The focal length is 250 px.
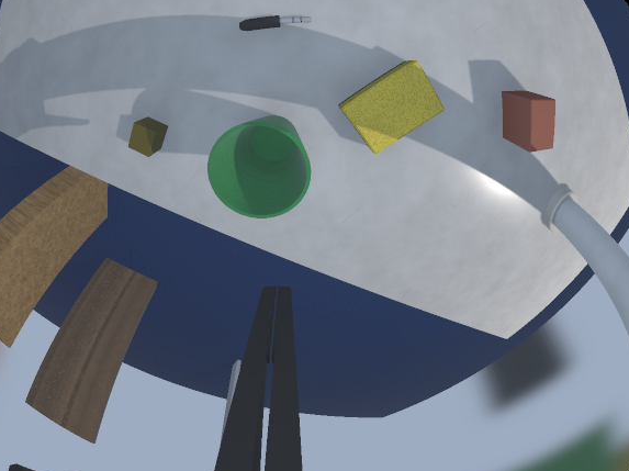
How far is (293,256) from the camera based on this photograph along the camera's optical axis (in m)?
0.36

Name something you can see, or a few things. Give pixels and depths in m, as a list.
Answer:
- plug (270,22): 0.174 m
- cup (260,167): 0.253 m
- box (528,120): 0.189 m
- block (147,136): 0.213 m
- sponge (392,105): 0.213 m

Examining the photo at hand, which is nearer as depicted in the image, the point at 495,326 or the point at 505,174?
the point at 505,174

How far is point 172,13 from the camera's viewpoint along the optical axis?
16.0 centimetres

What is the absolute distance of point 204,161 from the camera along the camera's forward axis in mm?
269

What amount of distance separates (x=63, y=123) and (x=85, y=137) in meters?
0.06

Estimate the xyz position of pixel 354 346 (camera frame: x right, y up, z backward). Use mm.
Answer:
(396, -1080, -2274)

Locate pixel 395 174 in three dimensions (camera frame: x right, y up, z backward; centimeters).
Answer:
(9.9, 7.4, -28.7)

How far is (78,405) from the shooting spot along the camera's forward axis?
0.72m

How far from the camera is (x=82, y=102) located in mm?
195

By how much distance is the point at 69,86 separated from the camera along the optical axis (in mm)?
176

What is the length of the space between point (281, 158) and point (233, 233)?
128mm

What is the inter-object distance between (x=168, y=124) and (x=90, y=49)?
0.17m

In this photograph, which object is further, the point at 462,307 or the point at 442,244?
the point at 462,307

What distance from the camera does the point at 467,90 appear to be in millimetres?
221

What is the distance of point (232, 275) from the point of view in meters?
1.65

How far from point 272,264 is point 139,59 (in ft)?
4.80

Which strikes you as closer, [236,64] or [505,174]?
[236,64]
